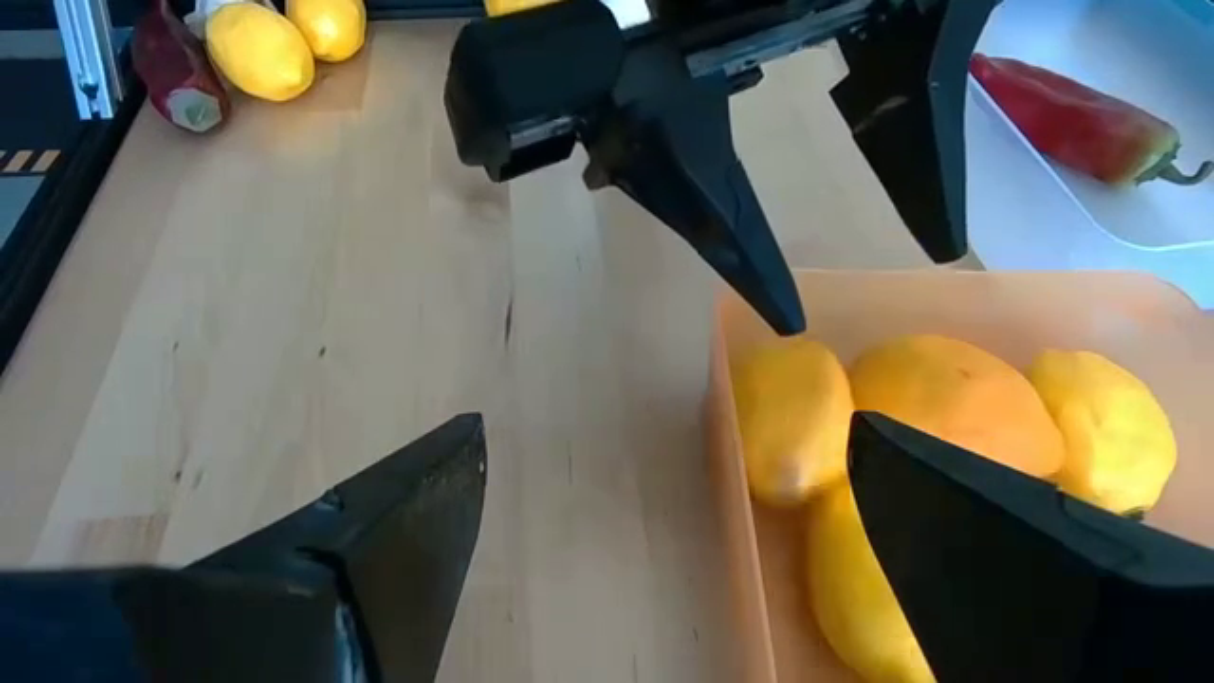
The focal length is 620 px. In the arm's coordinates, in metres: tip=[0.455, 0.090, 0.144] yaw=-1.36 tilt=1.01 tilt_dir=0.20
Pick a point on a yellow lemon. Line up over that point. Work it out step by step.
Yellow lemon: at (344, 29)
Going straight down, the gripper lands at: (634, 631)
Gap right in the image ≈ -0.188 m
Gap up in the image ≈ 0.368 m
Image right, in the arm's axes = (cos(yaw), sin(yaw)) = (cos(-1.36), sin(-1.36)) = (0.209, -0.978)
Image up, in the arm's axes = (-sin(yaw), cos(yaw)) = (0.978, 0.209)
Move = gap right × image right + gap up × image up = -0.188 × (0.209, -0.978) + 0.368 × (0.978, 0.209) = (0.321, 0.261) m
New position = tip + move = (0.455, 0.090) + (0.321, 0.261) = (0.776, 0.351) m
Length of the move = √(0.321² + 0.261²) = 0.414 m
Lined up to begin with (within 0.02 m)? 0.414 ≥ 0.02, so no
